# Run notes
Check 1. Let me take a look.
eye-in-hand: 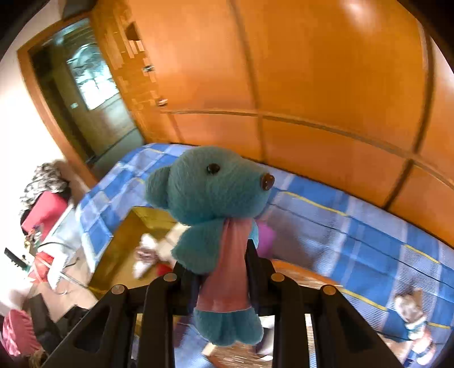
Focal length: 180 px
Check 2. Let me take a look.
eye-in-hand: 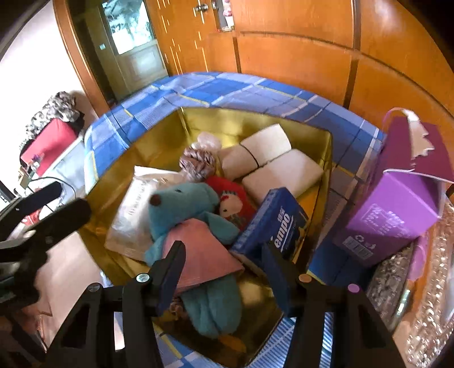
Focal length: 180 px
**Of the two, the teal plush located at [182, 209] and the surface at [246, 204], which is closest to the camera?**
the teal plush located at [182, 209]

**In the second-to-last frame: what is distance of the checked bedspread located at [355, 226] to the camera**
about 29.7 cm

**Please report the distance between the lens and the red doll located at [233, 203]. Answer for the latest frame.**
about 16.8 cm

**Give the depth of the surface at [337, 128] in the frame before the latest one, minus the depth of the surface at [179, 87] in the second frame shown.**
-20.8 cm

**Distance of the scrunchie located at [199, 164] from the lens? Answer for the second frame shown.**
about 19.9 cm

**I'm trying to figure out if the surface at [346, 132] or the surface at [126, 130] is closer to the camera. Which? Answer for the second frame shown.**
the surface at [346, 132]

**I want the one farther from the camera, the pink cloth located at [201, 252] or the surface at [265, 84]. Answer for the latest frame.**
the surface at [265, 84]

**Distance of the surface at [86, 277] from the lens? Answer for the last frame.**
about 69.6 cm

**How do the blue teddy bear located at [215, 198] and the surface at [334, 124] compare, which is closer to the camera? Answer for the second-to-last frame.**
the blue teddy bear located at [215, 198]

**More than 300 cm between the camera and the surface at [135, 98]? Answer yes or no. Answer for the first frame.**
no

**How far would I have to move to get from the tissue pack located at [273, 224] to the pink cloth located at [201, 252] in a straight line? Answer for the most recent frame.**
about 6.2 cm

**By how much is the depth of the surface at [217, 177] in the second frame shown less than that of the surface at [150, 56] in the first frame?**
21.2 cm

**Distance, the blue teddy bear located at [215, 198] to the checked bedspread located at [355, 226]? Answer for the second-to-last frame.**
about 36.1 cm

